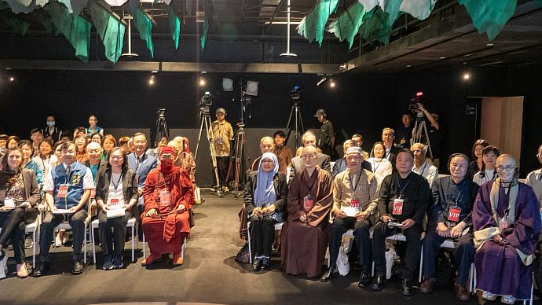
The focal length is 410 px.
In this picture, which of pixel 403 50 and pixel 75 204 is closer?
pixel 75 204

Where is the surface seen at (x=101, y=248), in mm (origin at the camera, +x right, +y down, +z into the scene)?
(-1894, 1076, 4609)

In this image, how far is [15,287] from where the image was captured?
3.76m

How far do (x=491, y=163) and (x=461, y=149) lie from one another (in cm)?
345

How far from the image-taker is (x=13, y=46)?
340 inches

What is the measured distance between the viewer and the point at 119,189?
4.52 m

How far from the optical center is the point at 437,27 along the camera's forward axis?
191 inches

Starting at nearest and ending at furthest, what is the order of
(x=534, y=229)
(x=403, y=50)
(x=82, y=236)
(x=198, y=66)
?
1. (x=534, y=229)
2. (x=82, y=236)
3. (x=403, y=50)
4. (x=198, y=66)

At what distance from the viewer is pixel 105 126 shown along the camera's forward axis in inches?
356

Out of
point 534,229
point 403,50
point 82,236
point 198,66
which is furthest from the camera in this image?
point 198,66

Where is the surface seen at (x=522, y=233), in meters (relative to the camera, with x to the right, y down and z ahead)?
(2.12, 0.68, 3.51)

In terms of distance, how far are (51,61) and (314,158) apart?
6408mm

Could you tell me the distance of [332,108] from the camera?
30.8 feet

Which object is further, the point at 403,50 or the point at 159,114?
the point at 159,114

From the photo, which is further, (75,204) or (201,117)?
(201,117)

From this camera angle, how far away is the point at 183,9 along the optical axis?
270 inches

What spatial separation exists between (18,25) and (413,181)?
20.9 ft

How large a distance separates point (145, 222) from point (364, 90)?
6441 mm

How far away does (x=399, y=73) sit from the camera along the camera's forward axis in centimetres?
894

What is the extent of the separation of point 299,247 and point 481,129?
573 centimetres

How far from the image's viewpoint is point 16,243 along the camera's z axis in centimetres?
409

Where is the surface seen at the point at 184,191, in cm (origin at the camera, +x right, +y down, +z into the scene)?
(-98, 44, 469)

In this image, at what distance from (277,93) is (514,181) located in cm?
620
